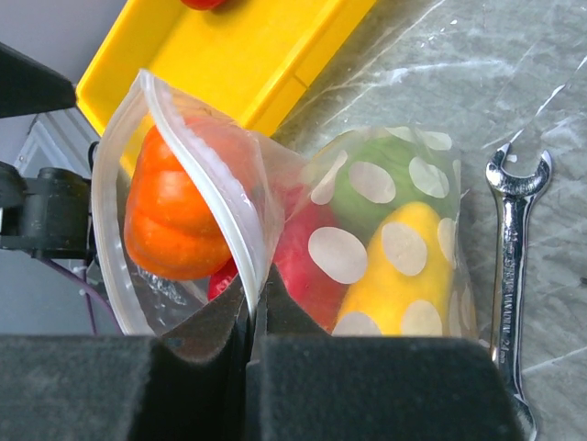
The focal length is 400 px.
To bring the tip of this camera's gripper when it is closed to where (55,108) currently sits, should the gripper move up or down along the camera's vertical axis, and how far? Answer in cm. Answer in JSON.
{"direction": "up", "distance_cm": 7.3}

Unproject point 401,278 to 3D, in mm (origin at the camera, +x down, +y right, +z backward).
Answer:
(30, 56, -210)

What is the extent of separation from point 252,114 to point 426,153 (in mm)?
156

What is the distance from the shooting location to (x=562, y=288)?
28.7 centimetres

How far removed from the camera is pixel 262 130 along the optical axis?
378mm

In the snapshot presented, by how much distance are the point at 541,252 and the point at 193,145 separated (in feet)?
0.893

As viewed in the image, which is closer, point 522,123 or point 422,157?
point 422,157

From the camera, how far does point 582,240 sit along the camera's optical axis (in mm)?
285

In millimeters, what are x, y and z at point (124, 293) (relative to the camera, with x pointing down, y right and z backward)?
(36, -84, -194)

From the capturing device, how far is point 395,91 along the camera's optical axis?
357 millimetres

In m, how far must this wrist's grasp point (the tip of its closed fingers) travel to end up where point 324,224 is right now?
0.061

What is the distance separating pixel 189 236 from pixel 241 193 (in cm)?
6.2

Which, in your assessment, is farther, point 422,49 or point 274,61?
point 274,61

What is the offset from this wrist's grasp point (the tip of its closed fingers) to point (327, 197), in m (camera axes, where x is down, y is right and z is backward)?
(-0.030, 0.030, -0.061)

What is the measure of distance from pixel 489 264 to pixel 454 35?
192 mm

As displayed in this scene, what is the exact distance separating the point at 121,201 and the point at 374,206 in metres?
0.137

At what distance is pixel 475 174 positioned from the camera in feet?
1.051

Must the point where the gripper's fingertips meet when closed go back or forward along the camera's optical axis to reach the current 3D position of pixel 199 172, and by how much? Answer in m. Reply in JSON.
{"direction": "back", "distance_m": 0.026}

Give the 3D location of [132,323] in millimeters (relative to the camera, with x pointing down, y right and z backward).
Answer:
(49, -77, -185)

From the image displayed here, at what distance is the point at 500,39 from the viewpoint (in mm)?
323

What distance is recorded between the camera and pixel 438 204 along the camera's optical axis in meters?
0.252

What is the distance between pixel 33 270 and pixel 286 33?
19.42 inches

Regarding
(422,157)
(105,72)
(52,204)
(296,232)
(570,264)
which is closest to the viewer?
(296,232)

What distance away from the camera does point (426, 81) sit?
34.6cm

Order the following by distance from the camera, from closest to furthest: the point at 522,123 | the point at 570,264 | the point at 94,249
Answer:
the point at 570,264, the point at 522,123, the point at 94,249

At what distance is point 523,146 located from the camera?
30.7 cm

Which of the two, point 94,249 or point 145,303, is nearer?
point 145,303
